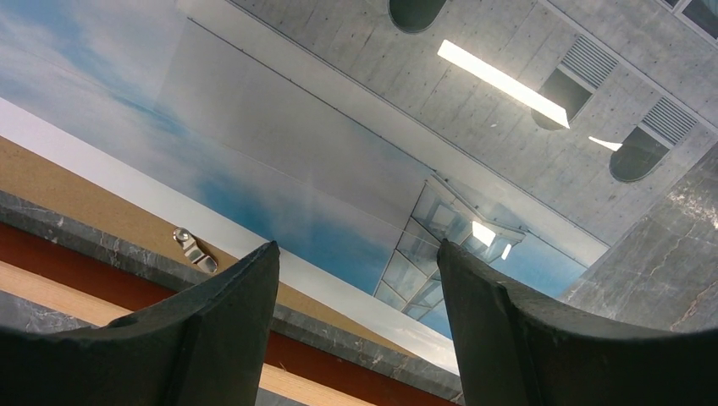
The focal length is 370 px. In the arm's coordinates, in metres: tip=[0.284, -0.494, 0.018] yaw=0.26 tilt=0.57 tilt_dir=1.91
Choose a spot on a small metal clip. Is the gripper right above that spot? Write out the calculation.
Small metal clip: pixel (196, 254)
Going straight down, the gripper lands at: (360, 246)
Error right in the image ~ -0.069 m
Error up in the image ~ -0.003 m
Image right, in the arm's axes = (cos(yaw), sin(yaw)) = (cos(0.26), sin(0.26)) = (0.966, 0.257)
Image up, in the arm's axes = (-sin(yaw), cos(yaw)) = (-0.257, 0.966)
Move = error right * image right + error up * image up = -0.069 * (0.966, 0.257) + (-0.003) * (-0.257, 0.966) = (-0.066, -0.021) m
New position = tip + move = (0.284, -0.494) + (-0.066, -0.021) = (0.218, -0.515) m
Length of the move = sqrt((-0.066)**2 + (-0.021)**2) = 0.069 m
Lined up (within 0.02 m)? 0.069 >= 0.02, so no
